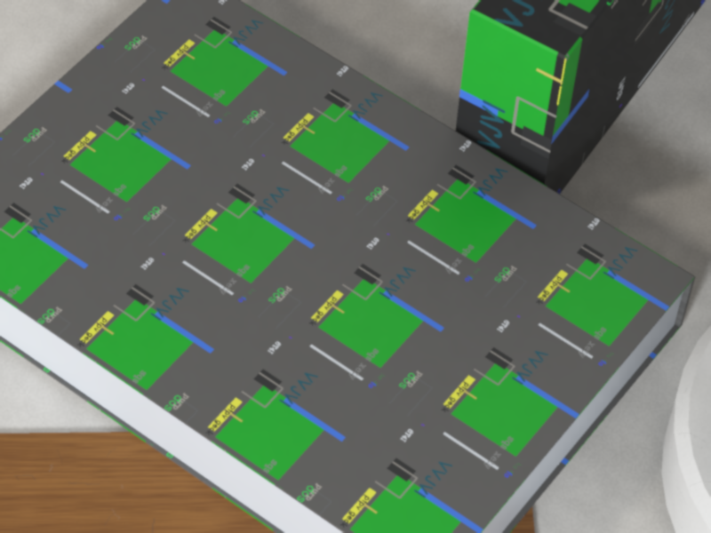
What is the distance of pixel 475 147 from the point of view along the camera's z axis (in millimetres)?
829

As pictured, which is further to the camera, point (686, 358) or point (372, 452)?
point (686, 358)

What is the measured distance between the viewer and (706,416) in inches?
30.15

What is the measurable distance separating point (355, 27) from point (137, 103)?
107 millimetres

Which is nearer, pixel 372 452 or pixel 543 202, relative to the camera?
pixel 372 452

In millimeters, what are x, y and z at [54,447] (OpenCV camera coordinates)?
(-99, 60, 788)

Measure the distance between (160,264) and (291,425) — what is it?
0.250ft

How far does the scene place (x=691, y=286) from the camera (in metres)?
0.806

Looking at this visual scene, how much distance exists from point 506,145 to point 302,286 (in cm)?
9.2

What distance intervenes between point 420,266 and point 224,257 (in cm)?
6.6

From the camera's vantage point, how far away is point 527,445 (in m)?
0.760

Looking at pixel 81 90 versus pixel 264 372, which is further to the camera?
pixel 81 90

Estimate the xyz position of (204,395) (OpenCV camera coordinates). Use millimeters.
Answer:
(-48, 41, 766)

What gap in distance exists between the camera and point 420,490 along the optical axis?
74.9 cm

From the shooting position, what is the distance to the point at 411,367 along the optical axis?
2.545ft

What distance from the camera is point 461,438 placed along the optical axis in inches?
29.96

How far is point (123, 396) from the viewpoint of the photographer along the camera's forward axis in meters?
0.780

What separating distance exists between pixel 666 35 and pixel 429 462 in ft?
0.709

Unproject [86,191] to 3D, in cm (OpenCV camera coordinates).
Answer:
(-9.1, -2.5, 81.2)

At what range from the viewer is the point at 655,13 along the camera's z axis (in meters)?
0.854

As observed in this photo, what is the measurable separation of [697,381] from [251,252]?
0.153 meters
